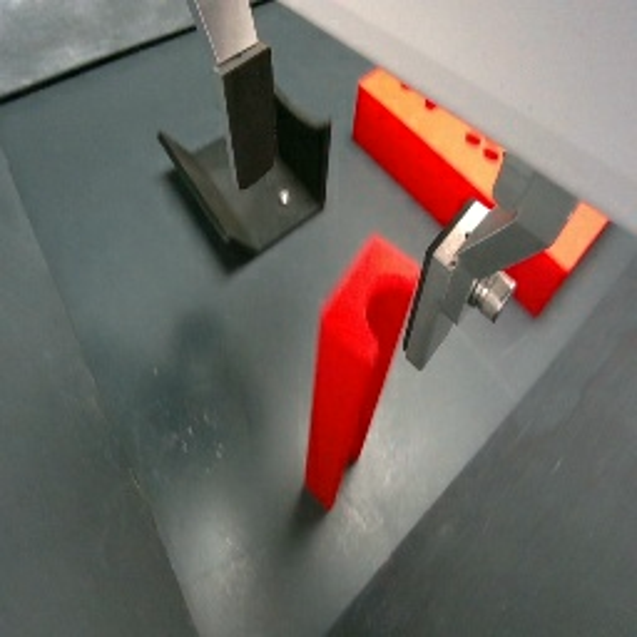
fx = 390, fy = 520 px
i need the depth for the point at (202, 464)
roughly 26.5 centimeters
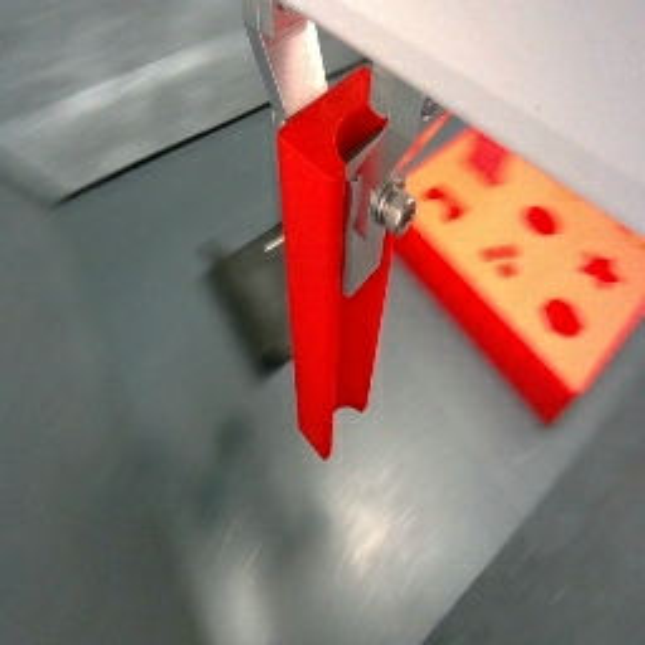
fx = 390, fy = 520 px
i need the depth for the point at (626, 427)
roughly 33.7 centimeters
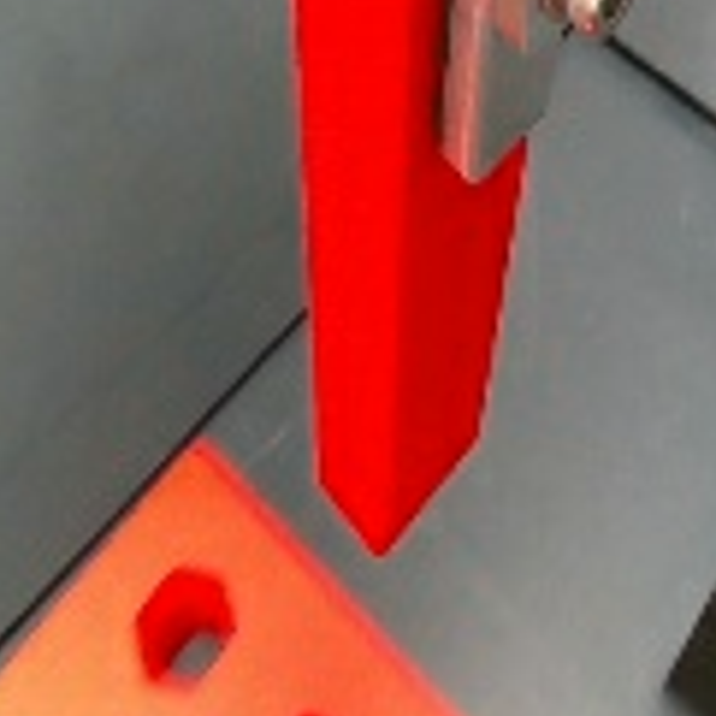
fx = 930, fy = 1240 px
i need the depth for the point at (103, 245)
roughly 40.7 centimeters
